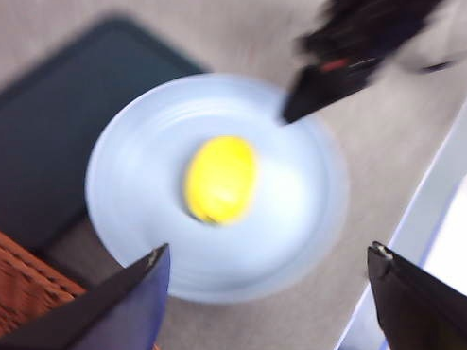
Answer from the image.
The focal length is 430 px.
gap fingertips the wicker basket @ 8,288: 28 cm
